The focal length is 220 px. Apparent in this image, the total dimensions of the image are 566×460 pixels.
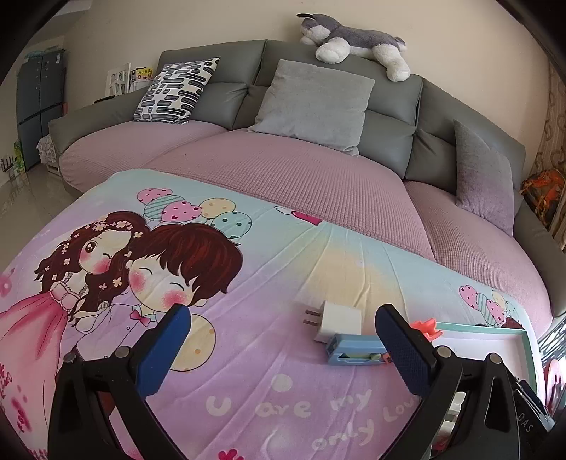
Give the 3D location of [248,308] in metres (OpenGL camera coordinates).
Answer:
(-0.034, -0.067, -0.216)

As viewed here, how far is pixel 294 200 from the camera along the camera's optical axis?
1.335 feet

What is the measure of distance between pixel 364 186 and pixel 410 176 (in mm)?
455

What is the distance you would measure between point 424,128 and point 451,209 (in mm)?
441

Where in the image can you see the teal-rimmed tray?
(527, 352)

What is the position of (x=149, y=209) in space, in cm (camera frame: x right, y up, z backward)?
(-20.9, 5.4, -29.4)

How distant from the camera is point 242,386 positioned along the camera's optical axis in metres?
0.157

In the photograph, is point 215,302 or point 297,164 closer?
point 215,302

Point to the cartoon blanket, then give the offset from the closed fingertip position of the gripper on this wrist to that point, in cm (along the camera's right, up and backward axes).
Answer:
(248, 372), offset (-3.0, -8.0, -3.8)

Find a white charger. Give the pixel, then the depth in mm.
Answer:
[336, 320], 197 mm

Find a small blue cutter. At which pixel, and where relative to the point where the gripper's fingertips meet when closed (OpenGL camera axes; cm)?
(354,350), offset (6.4, -6.0, -3.8)

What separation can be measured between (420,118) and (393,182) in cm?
47.0

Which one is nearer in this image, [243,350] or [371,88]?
[243,350]

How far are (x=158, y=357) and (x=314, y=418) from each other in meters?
0.152

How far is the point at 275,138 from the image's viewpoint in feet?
2.157

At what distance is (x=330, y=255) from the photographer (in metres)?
0.292

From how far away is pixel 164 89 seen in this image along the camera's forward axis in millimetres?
705

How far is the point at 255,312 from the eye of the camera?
215 mm

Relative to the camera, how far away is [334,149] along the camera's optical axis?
0.680 m

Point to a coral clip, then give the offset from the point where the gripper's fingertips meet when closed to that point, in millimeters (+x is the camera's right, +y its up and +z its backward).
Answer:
[426, 327], offset (150, -52, -46)

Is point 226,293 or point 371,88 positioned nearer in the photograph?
point 226,293

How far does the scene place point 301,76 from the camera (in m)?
0.648
